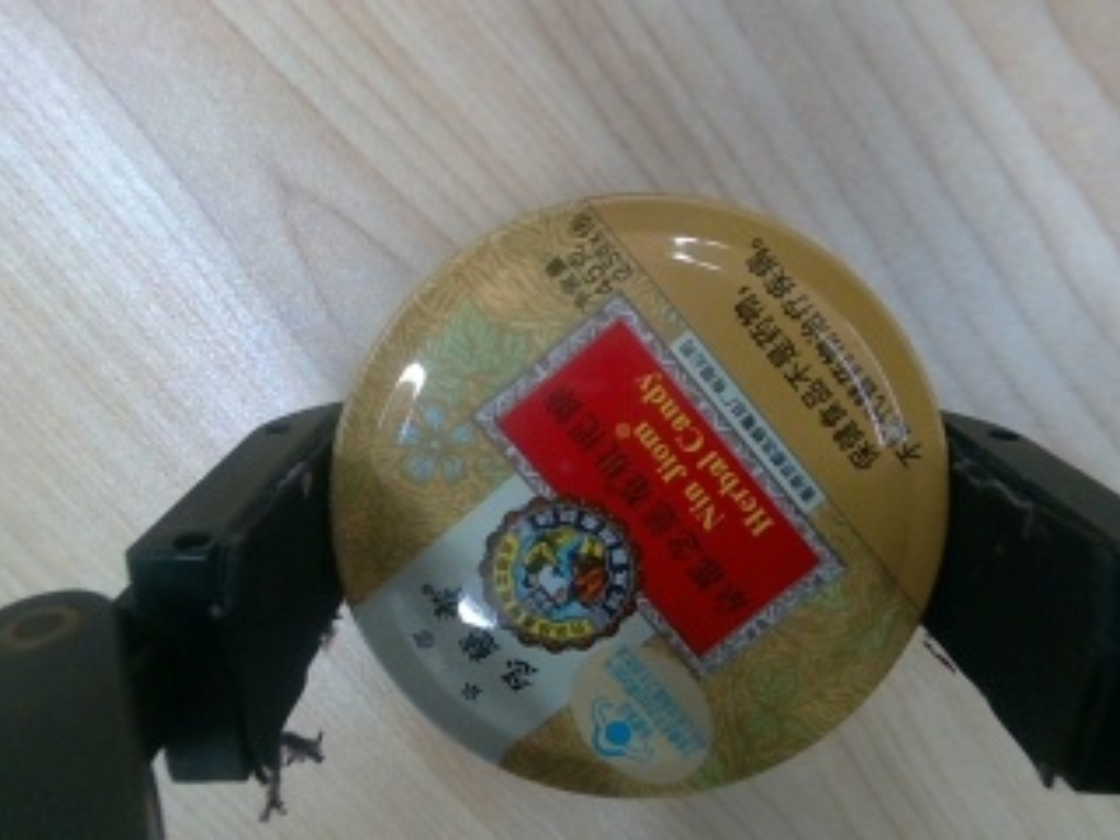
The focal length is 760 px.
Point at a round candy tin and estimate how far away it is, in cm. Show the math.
Location: (638, 449)
Endpoints: (337, 495), (946, 495)
Size in pixels = 946 - 337 = 609 px
Actual size ≈ 6.7 cm
Depth = focal length × actual size / size in pixels = 760 × 6.7 / 609 = 8.4 cm
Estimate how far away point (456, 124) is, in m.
0.118
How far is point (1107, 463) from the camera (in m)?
0.131
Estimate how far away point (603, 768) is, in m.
0.086
